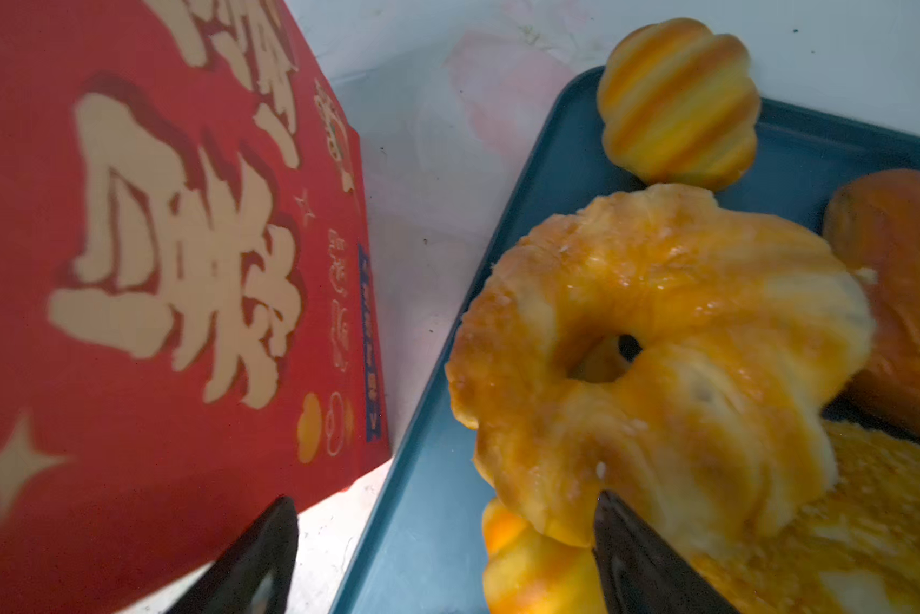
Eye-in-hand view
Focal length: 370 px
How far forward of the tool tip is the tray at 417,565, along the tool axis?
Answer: The tray at 417,565 is 56 mm ahead.
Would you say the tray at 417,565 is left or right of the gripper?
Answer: I'd say left.
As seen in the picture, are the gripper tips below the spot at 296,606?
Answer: No.
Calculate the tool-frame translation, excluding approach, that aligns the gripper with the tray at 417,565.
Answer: You'd move 10 mm left and 118 mm down.
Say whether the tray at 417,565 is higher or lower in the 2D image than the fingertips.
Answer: The tray at 417,565 is lower in the 2D image.
